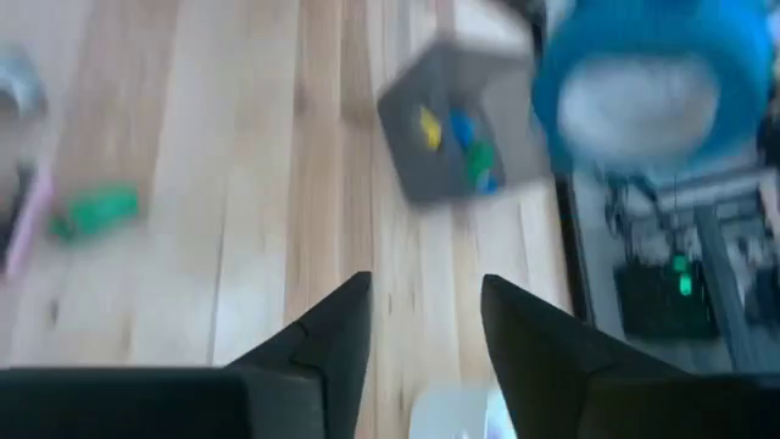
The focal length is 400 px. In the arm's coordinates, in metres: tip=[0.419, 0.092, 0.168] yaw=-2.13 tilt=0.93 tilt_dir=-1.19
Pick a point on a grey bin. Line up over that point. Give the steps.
Grey bin: at (467, 78)
Going straight down, the gripper lands at: (222, 330)
Gap right in the image: about 0.212 m
Gap up in the image: about 0.277 m
Image right, in the arm's axes = (cos(yaw), sin(yaw)) = (cos(-2.13), sin(-2.13)) = (-0.531, -0.848)
Image up, in the arm's axes = (-sin(yaw), cos(yaw)) = (0.848, -0.531)
Move = gap right * image right + gap up * image up = 0.212 * (-0.531, -0.848) + 0.277 * (0.848, -0.531) = (0.122, -0.327) m
New position = tip + move = (0.419, 0.092) + (0.122, -0.327) = (0.541, -0.235) m
Distance to move = sqrt(0.122^2 + (-0.327)^2) = 0.349 m
Lined up before the move (within 0.02 m)? 0.349 >= 0.02, so no
